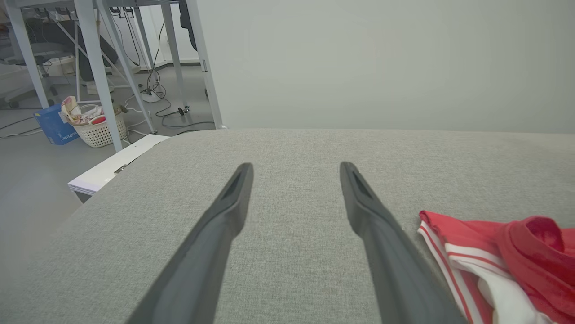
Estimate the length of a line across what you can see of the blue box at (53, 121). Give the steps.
Real size ≈ 21.8 cm
Edges: (45, 108), (66, 142)
Size in the image = √((66 − 45)² + (142 − 108)²) = 40 px
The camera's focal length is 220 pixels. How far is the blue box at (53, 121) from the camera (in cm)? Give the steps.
Distance = focal length × real size ÷ size in the image = 220 × 21.8 ÷ 40 = 119.9 cm
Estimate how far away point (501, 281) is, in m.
0.162
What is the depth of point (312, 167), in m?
0.327
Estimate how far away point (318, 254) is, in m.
0.213
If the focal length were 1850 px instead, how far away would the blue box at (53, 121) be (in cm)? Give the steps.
Distance = focal length × real size ÷ size in the image = 1850 × 21.8 ÷ 40 = 1008.2 cm
